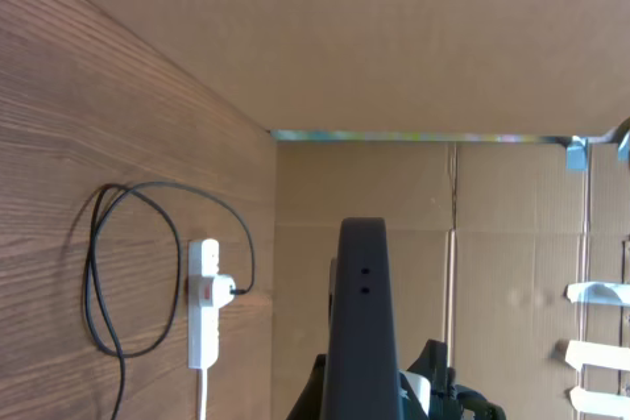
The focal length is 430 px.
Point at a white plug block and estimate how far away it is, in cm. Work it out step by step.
Position in the image: (211, 285)
Opposite edges: (209, 367), (213, 240)
Apparent span = sqrt((213 - 209)^2 + (367 - 240)^2) = 127 px
Physical span: about 20.6 cm
Depth = focal length * physical span / apparent span = 430 * 20.6 / 127 = 69.7 cm
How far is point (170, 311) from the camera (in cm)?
62.3
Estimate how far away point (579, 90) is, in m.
0.679
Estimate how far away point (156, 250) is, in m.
0.583
